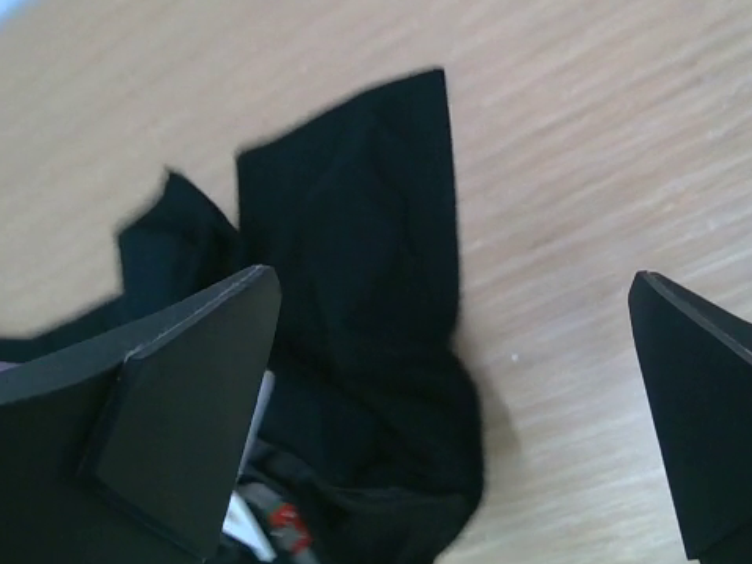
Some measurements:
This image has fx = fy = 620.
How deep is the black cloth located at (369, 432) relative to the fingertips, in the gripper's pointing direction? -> about 56 millimeters
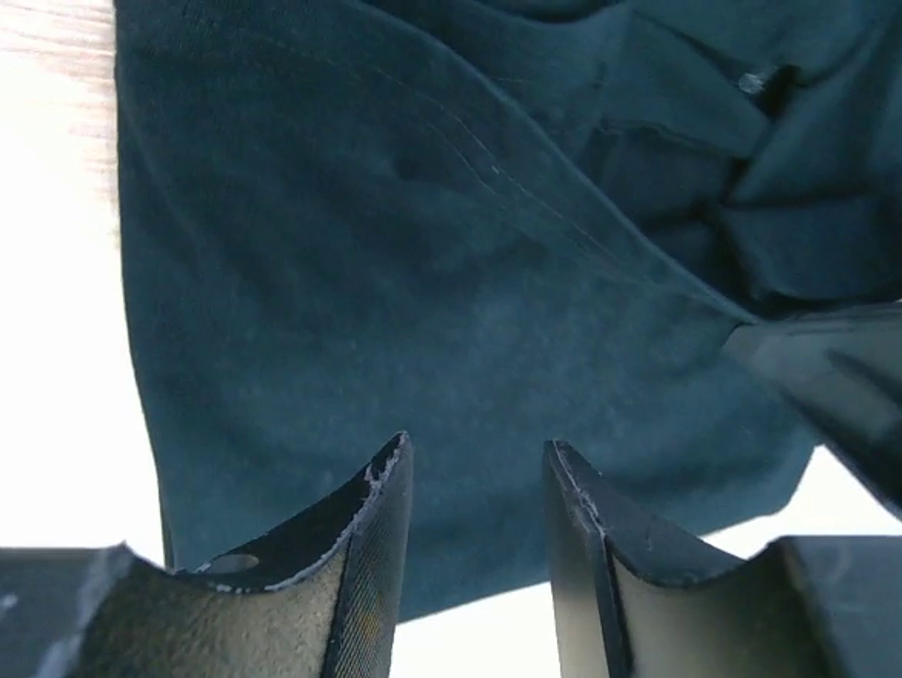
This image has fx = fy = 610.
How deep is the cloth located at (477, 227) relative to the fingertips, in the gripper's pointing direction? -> about 63 millimeters
